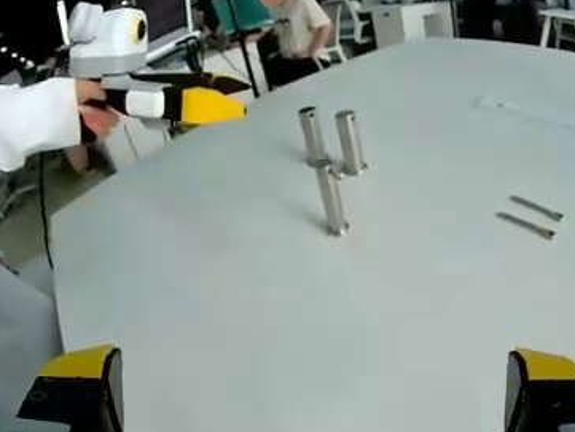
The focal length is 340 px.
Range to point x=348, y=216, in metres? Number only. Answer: 0.288
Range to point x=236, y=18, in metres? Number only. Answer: 1.693
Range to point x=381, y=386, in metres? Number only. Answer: 0.159
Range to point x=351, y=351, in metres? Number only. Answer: 0.183
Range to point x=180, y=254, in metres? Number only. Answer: 0.303
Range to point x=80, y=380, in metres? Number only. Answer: 0.077
